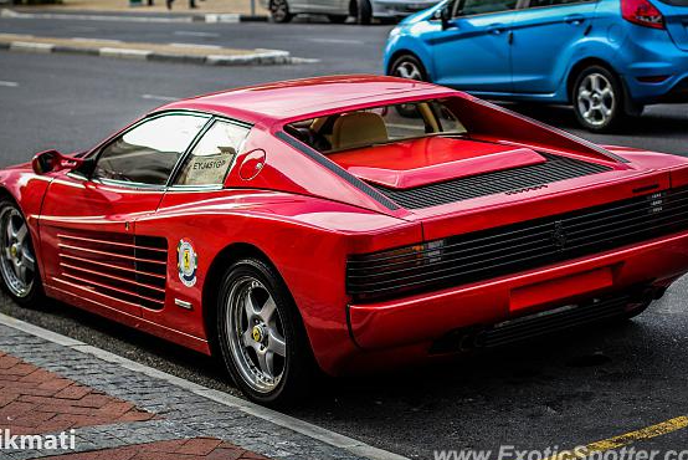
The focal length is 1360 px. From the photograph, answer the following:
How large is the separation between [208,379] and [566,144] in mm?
2036

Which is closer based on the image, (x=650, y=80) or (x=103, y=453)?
(x=103, y=453)

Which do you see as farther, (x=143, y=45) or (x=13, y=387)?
(x=143, y=45)

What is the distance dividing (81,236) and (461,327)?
99.8 inches

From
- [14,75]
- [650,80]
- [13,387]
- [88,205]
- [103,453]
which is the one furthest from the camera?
[14,75]

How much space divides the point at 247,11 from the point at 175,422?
1247 inches

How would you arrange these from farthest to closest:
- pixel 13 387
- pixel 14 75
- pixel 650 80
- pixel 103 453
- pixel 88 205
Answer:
pixel 14 75 > pixel 650 80 > pixel 88 205 > pixel 13 387 > pixel 103 453

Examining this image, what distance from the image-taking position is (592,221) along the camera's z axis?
226 inches

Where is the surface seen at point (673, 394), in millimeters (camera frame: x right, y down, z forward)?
(1367, 682, 5650)

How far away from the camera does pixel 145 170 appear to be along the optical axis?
22.3 feet

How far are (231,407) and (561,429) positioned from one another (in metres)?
1.36

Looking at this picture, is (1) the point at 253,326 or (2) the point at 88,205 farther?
(2) the point at 88,205

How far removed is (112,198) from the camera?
22.6ft

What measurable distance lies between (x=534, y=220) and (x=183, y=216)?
164cm

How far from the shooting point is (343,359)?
542cm

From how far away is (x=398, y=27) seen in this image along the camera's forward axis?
15.2 metres

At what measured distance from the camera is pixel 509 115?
22.2 ft

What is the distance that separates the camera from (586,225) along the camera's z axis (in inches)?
225

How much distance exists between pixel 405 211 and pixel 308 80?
197 centimetres

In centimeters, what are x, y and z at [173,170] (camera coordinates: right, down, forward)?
(-83, -29, 656)

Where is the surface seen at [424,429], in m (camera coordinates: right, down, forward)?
(0.32, 0.80, 5.49)

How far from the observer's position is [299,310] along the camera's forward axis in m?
5.46

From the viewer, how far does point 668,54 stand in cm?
1224
